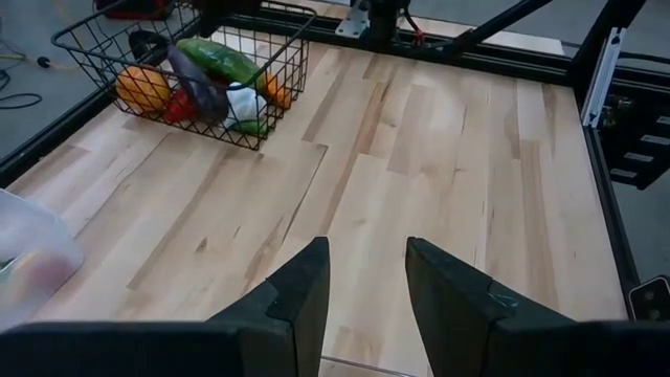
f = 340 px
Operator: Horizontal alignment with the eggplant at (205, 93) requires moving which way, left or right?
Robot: left
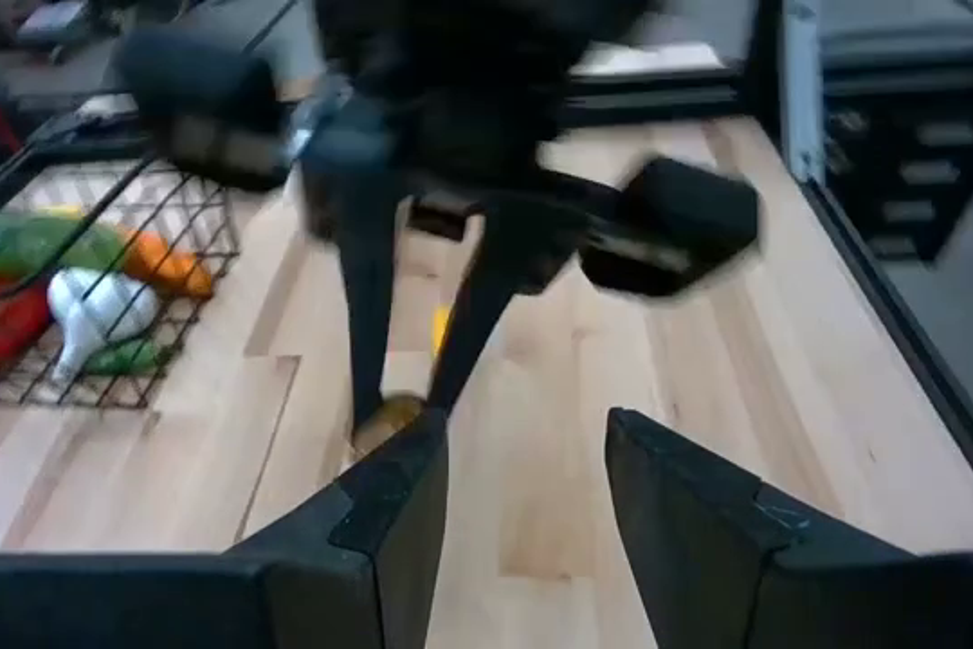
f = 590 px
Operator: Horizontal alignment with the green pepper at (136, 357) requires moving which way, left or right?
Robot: left
